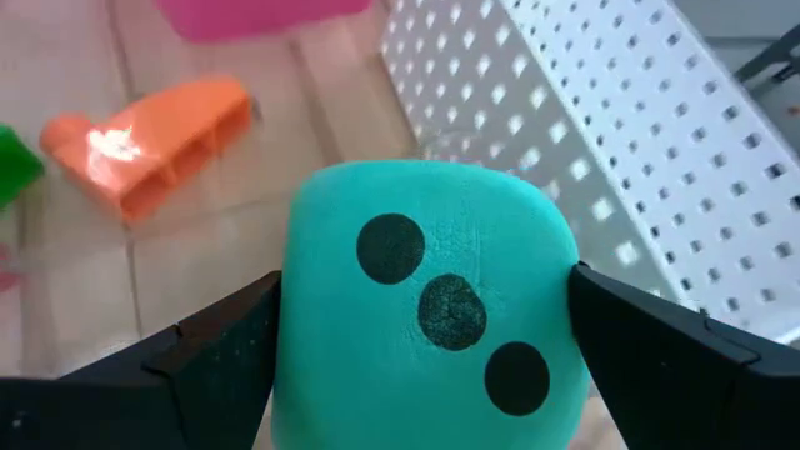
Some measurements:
**I need to line up with the teal die. How far sideways (m)?**
0.004 left

